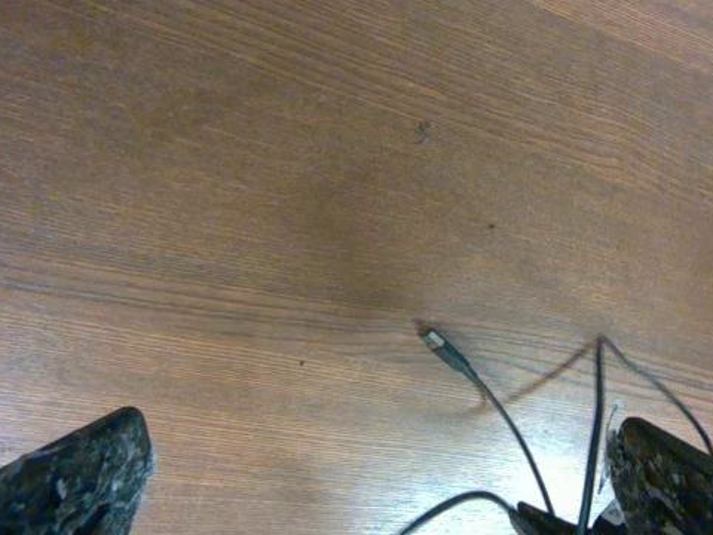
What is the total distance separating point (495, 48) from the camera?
1.120 ft

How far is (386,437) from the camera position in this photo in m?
0.350

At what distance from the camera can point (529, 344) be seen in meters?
0.365

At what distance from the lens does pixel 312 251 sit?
329 mm

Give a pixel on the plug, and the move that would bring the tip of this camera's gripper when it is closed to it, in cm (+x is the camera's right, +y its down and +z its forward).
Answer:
(435, 342), offset (5.2, 2.1, 25.4)

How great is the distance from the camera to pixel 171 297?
315 millimetres

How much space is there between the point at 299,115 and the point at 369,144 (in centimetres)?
5.0

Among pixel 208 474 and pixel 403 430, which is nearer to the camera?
pixel 208 474

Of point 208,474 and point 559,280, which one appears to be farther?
point 559,280

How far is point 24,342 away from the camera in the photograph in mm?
302

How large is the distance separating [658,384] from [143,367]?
0.402 metres

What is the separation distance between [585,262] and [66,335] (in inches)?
14.43

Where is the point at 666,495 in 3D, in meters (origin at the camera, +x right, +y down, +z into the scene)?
(0.052, 0.038, 0.077)

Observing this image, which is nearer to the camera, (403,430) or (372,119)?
(372,119)

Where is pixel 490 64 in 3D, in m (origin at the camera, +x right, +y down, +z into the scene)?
(0.097, -0.147, 0.342)

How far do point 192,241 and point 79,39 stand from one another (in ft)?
0.436

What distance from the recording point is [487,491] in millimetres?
369

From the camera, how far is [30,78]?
291 millimetres
